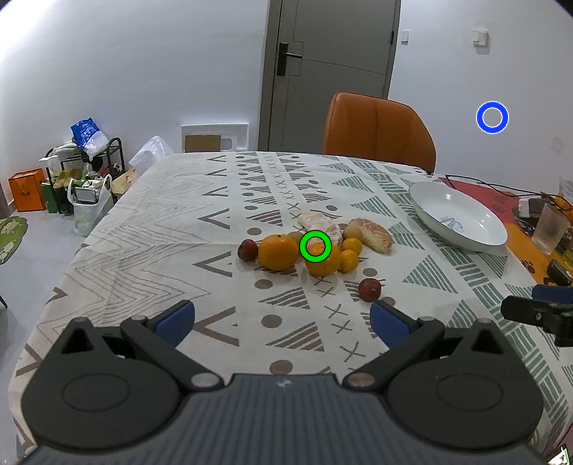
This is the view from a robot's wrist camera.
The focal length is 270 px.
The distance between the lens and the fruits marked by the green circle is 11 in.
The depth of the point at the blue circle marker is 31 in.
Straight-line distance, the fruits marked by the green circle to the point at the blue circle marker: 44 in.
